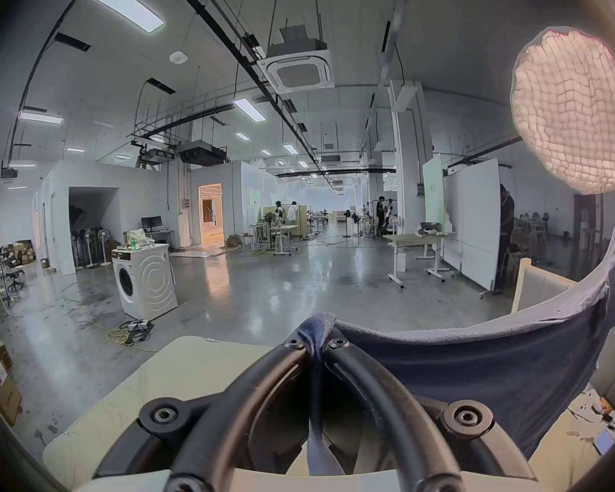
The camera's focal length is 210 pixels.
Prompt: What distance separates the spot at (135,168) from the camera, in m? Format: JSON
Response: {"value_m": 5.10}

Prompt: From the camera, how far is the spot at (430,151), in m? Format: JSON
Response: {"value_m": 4.95}

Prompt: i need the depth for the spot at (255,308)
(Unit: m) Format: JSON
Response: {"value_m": 2.55}

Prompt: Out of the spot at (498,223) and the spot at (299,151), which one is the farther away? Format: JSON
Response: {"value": "spot at (299,151)"}

